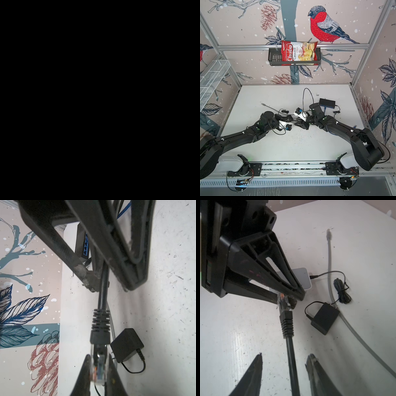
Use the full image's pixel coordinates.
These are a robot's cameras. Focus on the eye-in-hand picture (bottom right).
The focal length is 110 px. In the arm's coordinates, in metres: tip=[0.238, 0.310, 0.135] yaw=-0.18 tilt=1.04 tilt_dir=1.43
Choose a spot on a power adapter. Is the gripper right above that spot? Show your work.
Power adapter: pixel (324, 318)
Spot straight below the gripper: (283, 359)
Error right in the picture ≈ 0.072 m
Error up in the picture ≈ 0.072 m
Picture right, in the arm's axes = (cos(yaw), sin(yaw)) = (cos(-0.18), sin(-0.18)) = (0.984, -0.179)
Picture up, in the arm's axes = (-sin(yaw), cos(yaw)) = (0.179, 0.984)
Move = error right * picture right + error up * picture up = 0.072 * (0.984, -0.179) + 0.072 * (0.179, 0.984) = (0.084, 0.058) m
Target = tip + move = (0.238, 0.310) + (0.084, 0.058) = (0.322, 0.368) m
Distance to move = sqrt(0.084^2 + 0.058^2) = 0.102 m
Lined up (within 0.02 m)? 0.102 >= 0.02, so no
